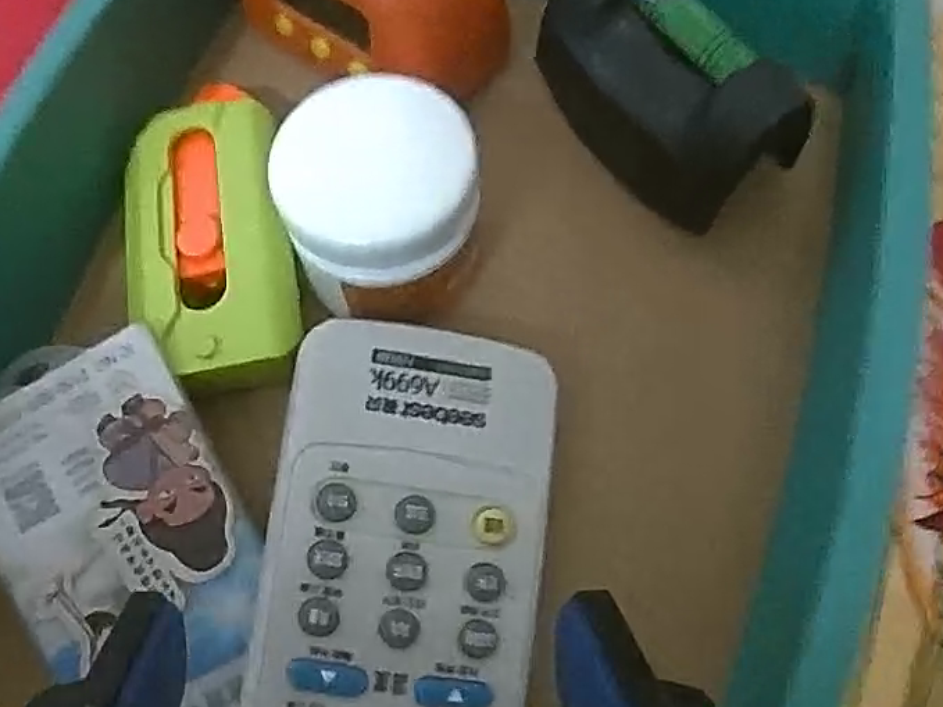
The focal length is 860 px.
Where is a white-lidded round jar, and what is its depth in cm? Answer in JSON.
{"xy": [377, 195], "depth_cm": 16.3}
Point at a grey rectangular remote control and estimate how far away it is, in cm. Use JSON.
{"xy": [390, 639], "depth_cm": 15.6}
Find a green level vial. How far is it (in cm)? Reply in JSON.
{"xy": [682, 97], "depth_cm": 16.6}
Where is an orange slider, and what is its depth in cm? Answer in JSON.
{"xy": [210, 236], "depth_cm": 19.5}
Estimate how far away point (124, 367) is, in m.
0.183
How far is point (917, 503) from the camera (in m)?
0.169
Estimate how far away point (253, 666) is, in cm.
15.6
